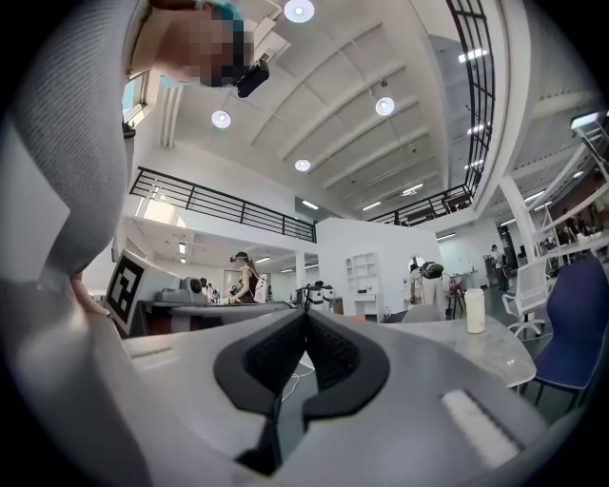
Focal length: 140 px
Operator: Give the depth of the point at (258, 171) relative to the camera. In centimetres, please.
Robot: I'd estimate 491.0 centimetres.
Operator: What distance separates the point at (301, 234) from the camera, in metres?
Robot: Estimated at 5.640 metres.
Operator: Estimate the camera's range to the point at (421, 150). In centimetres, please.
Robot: Approximately 483.7 centimetres.
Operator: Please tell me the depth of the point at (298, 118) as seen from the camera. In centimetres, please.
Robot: Roughly 405.4 centimetres from the viewpoint.
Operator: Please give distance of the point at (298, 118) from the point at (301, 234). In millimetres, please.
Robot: 4257 millimetres
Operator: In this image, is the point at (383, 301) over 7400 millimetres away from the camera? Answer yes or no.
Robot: no
